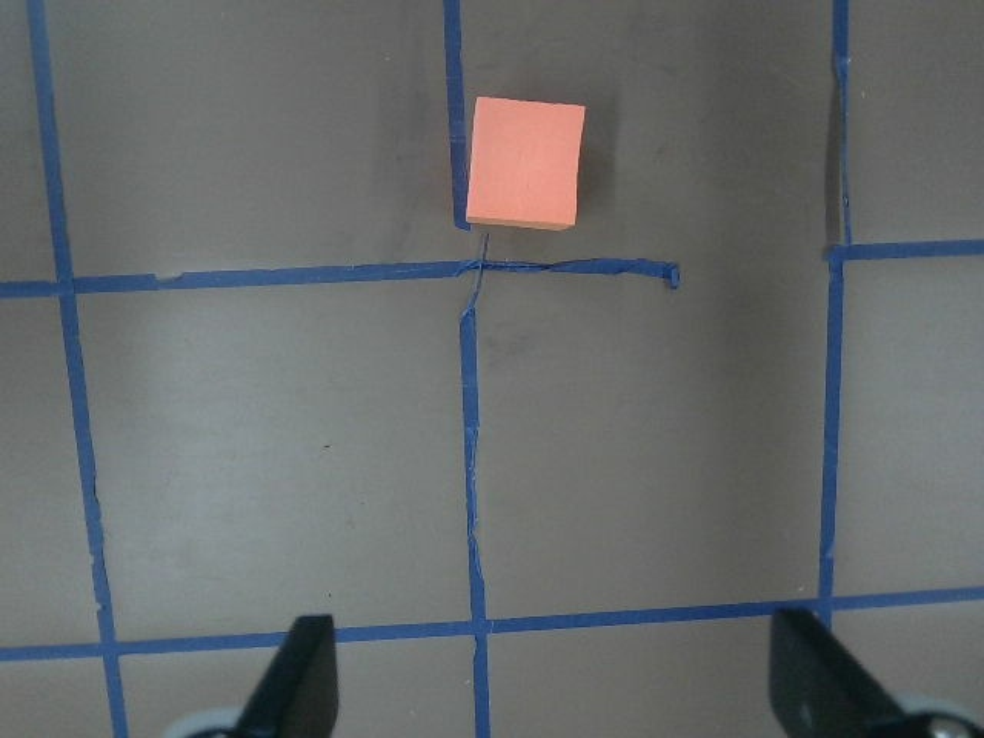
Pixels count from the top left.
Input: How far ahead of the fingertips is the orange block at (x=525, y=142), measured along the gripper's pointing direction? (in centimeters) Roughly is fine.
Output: 24
